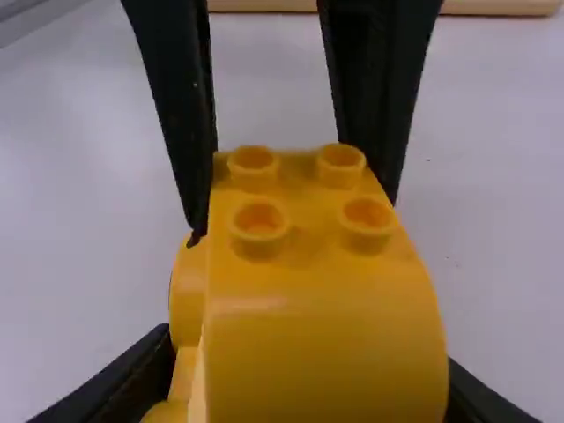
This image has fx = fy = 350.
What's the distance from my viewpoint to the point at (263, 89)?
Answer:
23.4cm from the camera.
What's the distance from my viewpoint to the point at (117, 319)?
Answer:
11.6cm from the camera.
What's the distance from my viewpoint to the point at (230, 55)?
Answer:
27.8cm from the camera.
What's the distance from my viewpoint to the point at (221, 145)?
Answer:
18.8cm from the camera.
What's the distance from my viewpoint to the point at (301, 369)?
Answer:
5.2cm from the camera.
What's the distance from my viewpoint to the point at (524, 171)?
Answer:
16.8cm from the camera.
